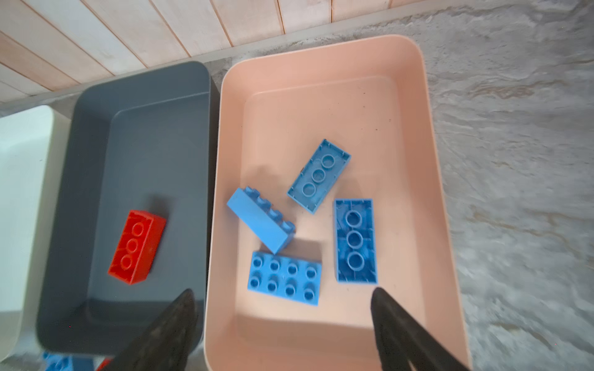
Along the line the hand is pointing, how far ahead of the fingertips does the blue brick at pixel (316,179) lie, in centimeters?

11.9 centimeters

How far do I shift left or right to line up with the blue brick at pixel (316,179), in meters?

Right by 0.035 meters

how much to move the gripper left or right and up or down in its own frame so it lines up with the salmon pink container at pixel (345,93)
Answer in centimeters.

Right by 7.1 centimeters; up by 6.6 centimeters

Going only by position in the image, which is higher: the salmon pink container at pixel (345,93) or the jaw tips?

The salmon pink container at pixel (345,93)

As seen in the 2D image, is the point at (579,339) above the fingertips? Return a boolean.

False

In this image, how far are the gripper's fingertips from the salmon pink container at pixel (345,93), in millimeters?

204 millimeters

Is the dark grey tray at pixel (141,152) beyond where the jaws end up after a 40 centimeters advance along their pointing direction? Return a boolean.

False

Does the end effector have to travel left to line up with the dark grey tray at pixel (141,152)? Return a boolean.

True

